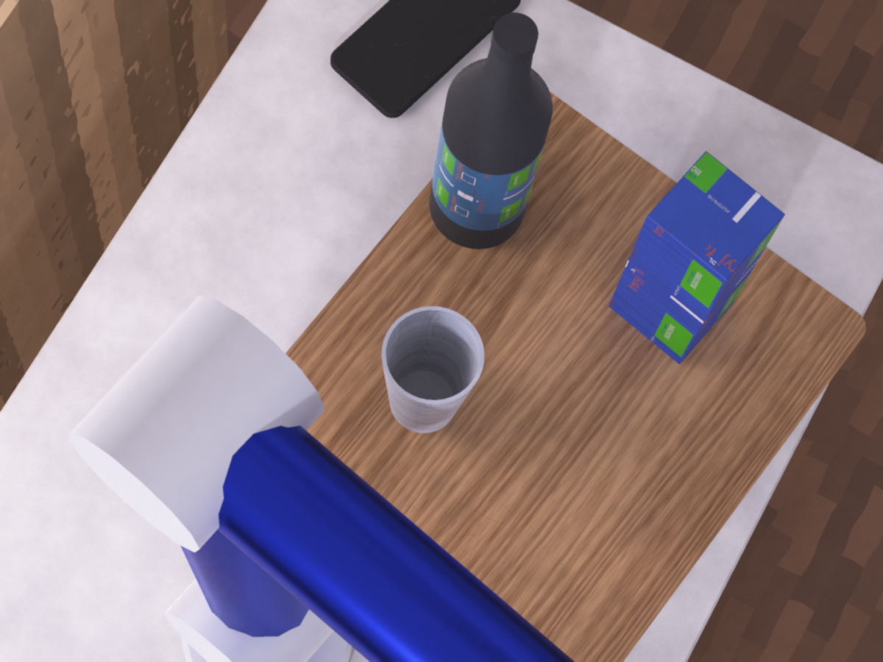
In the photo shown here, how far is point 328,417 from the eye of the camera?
5.474ft

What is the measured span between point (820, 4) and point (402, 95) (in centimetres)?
94.4

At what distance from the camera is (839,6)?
2.55m

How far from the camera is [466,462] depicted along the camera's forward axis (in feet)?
5.46

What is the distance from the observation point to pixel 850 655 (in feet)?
7.56

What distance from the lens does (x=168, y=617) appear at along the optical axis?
1.47 m

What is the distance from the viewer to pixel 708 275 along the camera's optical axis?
1535mm

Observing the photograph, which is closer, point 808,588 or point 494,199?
point 494,199

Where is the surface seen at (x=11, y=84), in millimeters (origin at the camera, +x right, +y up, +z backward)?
(-335, 191, -1714)

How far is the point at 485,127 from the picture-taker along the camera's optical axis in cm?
152.8

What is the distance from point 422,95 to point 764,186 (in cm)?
28.2

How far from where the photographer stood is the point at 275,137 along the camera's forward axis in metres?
1.74

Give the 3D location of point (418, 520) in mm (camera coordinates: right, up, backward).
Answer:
(-17, -142, -1648)

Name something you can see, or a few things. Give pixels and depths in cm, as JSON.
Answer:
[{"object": "bottle", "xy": [491, 140], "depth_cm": 153.5}, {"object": "cup", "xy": [430, 366], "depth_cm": 167.3}]

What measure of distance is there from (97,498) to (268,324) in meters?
0.19

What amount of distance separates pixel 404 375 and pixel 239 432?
1.760 ft

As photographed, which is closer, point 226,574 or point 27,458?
point 226,574

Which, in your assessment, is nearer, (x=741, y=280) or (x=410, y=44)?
(x=741, y=280)
